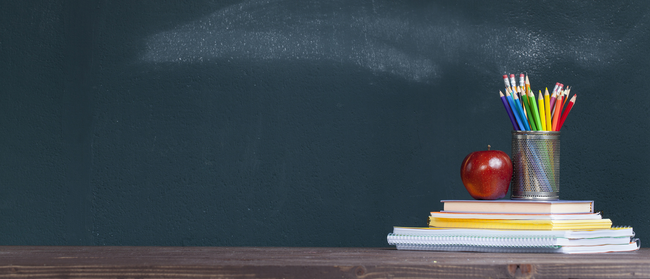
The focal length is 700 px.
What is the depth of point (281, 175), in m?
1.216
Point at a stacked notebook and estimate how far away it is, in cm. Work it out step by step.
Location: (516, 229)
Opposite edges: (393, 229), (631, 229)
Span in the image = 631 − 393 = 238 px
Real span ≈ 32.6 cm
Depth = focal length × real span / span in the image = 700 × 32.6 / 238 = 95.9 cm
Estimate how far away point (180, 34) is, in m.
1.228
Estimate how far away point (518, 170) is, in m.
1.027
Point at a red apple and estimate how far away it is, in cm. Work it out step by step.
Location: (487, 174)
Opposite edges: (463, 183), (512, 165)
Span in the image = √((512 − 463)² + (183 − 165)²) = 52 px
Real span ≈ 7.5 cm
Depth = focal length × real span / span in the image = 700 × 7.5 / 52 = 101.0 cm
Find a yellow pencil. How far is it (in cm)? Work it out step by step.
Location: (547, 110)
Opposite edges: (546, 87), (548, 130)
Span in the image = √((548 − 546)² + (130 − 87)²) = 43 px
Real span ≈ 6.3 cm
Depth = focal length × real span / span in the image = 700 × 6.3 / 43 = 102.6 cm
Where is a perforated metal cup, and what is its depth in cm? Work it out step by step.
Location: (536, 165)
Opposite edges: (535, 199), (536, 131)
Span in the image = √((536 − 535)² + (199 − 131)²) = 68 px
Real span ≈ 10.0 cm
Depth = focal length × real span / span in the image = 700 × 10.0 / 68 = 102.9 cm
